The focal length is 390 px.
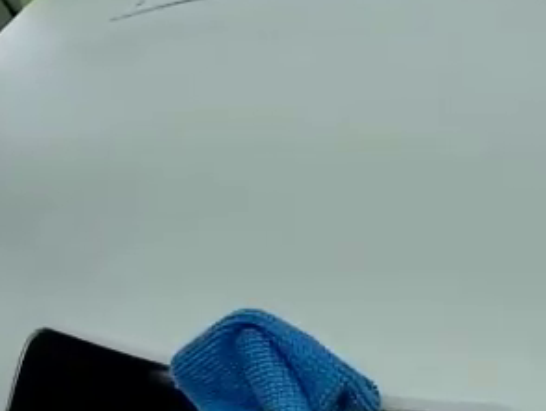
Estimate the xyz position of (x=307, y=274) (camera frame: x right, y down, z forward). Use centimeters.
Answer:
(1.4, 2.9, 16.1)

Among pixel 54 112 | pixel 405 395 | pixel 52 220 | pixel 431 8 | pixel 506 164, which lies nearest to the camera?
pixel 405 395

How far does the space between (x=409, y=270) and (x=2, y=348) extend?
0.22 meters

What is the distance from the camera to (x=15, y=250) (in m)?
0.21

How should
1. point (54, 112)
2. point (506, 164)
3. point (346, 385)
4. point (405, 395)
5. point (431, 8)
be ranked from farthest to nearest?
point (54, 112), point (431, 8), point (506, 164), point (405, 395), point (346, 385)

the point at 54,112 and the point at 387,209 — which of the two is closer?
the point at 387,209

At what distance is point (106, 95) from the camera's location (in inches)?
11.10

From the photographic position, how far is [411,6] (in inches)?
10.51

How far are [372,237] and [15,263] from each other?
0.696 ft

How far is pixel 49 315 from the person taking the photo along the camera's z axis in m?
0.18

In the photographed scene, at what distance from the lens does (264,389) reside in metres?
0.10

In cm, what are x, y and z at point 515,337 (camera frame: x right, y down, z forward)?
(9.5, 4.9, 12.5)

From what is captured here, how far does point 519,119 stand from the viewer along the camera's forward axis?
7.24 inches

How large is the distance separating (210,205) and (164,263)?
37mm

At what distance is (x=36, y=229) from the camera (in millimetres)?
219

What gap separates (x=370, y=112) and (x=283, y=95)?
5.4cm

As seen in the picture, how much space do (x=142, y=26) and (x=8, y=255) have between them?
24.9 centimetres

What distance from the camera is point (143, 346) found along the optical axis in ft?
0.52

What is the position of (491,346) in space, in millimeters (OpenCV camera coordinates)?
(84, 52, 126)

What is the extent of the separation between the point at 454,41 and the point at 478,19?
0.05 metres

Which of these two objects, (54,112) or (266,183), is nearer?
(266,183)

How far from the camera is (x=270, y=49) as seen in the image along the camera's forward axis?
0.26m
